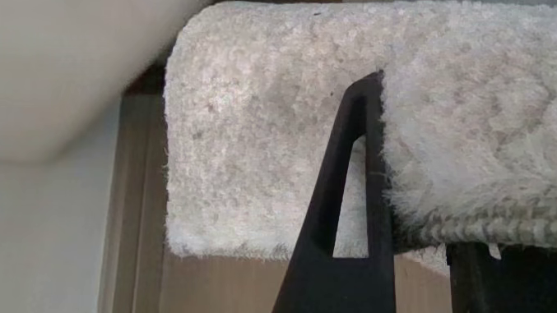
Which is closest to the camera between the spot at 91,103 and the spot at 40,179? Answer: the spot at 91,103
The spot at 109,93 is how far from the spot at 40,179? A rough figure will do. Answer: 28 cm
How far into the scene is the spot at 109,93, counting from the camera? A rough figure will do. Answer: 45 cm
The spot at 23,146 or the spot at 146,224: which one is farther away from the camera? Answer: the spot at 146,224
